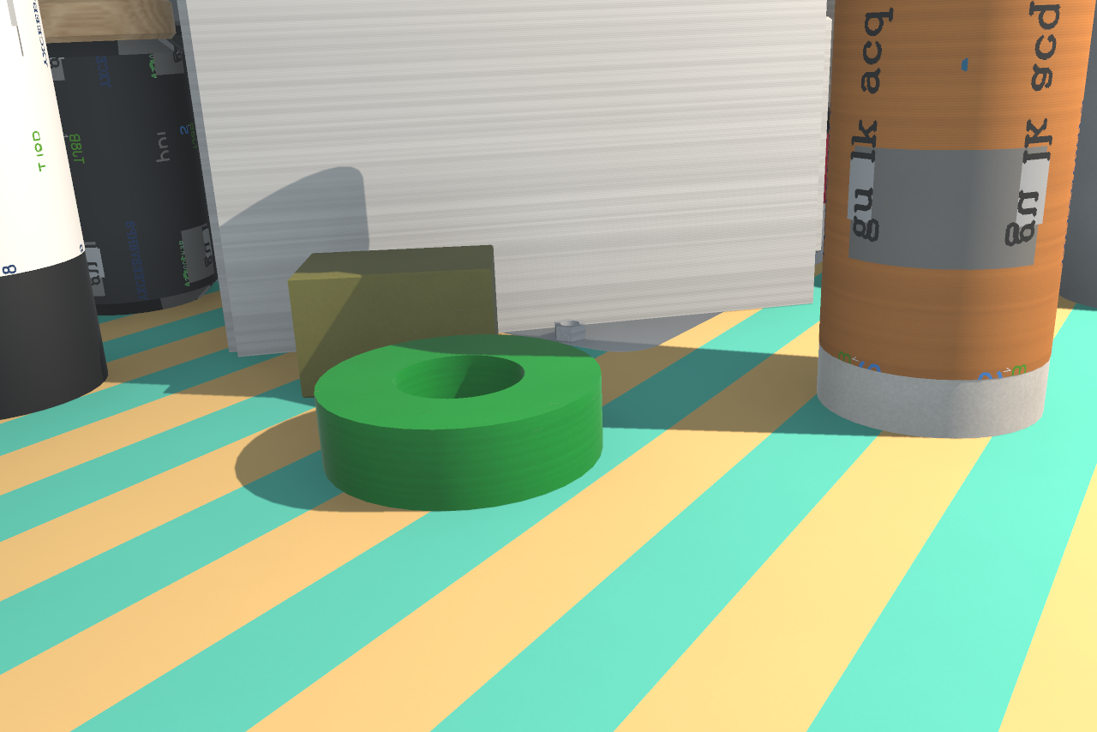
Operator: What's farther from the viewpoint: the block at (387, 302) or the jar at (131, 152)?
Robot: jar
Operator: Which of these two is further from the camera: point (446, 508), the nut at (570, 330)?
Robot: nut at (570, 330)
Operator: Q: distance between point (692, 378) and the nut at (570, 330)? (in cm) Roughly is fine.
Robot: 5
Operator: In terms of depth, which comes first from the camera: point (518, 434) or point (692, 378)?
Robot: point (518, 434)
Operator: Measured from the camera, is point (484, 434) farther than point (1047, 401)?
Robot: no
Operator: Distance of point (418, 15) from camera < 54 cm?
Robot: yes
